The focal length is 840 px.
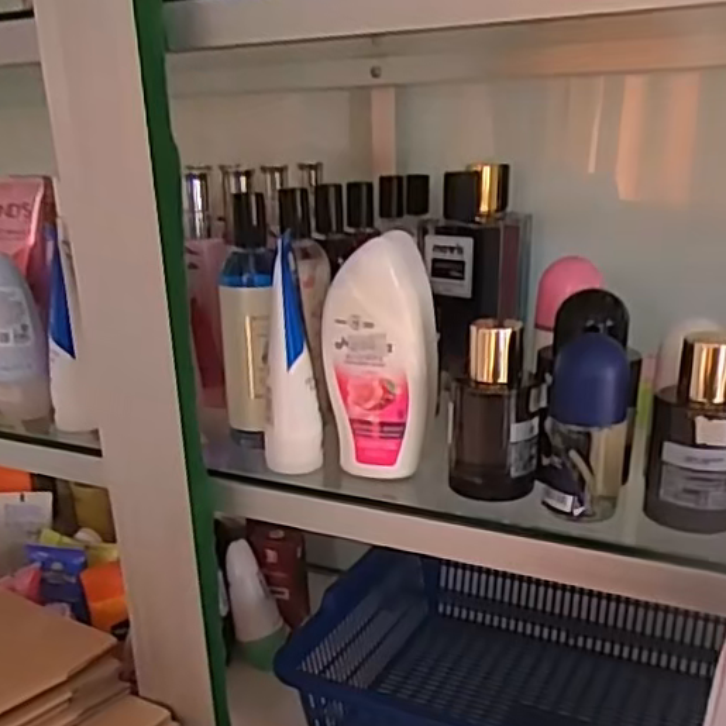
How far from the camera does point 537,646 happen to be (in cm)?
72.1

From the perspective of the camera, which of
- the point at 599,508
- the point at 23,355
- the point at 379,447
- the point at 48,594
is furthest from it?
the point at 48,594

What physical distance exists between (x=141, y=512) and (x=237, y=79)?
38.2cm

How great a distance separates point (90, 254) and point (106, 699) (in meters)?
0.273

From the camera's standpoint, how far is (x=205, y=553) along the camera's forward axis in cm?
47.9

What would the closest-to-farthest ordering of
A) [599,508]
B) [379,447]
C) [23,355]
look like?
[599,508]
[379,447]
[23,355]

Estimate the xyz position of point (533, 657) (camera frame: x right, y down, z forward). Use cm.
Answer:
(14.9, 26.0, 70.5)

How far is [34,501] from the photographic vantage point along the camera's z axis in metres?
0.777

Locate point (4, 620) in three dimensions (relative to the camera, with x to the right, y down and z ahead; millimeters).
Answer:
(-248, 180, 555)

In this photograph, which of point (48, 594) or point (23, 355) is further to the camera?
point (48, 594)

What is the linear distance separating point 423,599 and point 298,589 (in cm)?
12.6

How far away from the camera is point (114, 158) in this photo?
0.417m

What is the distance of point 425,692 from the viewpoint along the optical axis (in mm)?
653

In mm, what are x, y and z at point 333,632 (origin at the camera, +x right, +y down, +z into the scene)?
(-24, 214, 637)

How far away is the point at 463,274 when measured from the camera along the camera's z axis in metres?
0.598

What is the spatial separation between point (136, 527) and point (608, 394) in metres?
0.281

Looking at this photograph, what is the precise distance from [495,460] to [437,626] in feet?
1.230

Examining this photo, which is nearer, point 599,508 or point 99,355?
point 599,508

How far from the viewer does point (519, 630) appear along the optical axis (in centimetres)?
73.6

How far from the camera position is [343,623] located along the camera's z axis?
0.650 m

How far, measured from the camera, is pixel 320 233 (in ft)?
1.858

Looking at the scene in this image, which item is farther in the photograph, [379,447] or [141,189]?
[379,447]

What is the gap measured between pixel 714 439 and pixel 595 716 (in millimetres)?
352
